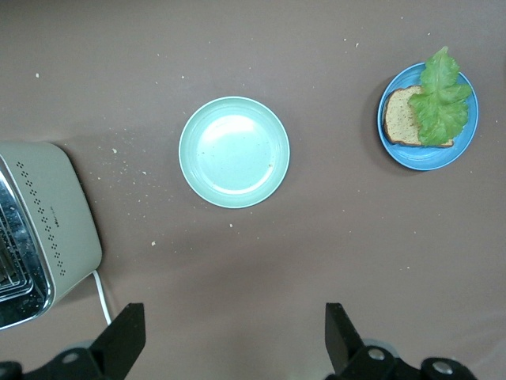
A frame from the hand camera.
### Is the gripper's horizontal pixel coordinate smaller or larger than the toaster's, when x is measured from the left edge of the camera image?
larger

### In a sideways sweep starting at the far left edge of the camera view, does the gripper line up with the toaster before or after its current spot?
before

